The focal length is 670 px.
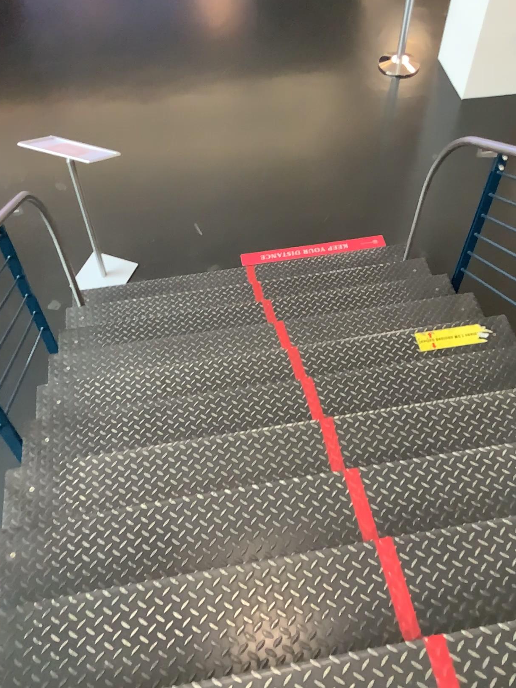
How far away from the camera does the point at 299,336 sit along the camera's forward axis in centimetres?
319

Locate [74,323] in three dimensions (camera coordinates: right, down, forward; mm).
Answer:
(-1013, -112, 3729)

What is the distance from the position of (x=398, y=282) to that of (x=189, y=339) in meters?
1.29

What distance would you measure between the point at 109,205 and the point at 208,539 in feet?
11.1

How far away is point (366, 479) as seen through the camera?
7.13ft

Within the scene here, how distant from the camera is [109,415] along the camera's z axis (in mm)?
2681

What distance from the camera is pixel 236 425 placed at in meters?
2.55

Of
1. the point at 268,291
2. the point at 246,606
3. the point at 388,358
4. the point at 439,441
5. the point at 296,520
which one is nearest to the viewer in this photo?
the point at 246,606

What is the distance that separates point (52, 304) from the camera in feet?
13.8

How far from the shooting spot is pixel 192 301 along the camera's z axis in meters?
3.81

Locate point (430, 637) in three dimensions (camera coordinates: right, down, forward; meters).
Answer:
(0.38, 0.65, 1.50)

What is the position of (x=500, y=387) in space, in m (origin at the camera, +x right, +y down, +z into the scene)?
(0.95, 0.17, 2.63)

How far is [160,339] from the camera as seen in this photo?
336 cm

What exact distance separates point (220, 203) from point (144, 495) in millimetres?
3077

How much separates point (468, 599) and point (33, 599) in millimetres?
1141

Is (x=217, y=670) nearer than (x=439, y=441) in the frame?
Yes

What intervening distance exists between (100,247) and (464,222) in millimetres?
2506

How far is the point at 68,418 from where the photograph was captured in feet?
8.85

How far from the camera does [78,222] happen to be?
15.5ft

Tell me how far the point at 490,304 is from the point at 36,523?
2.47 meters

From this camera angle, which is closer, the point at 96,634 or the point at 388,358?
the point at 96,634

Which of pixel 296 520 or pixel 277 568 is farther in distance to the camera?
pixel 296 520

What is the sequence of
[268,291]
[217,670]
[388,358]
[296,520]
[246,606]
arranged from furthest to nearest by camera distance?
[268,291] → [388,358] → [296,520] → [246,606] → [217,670]
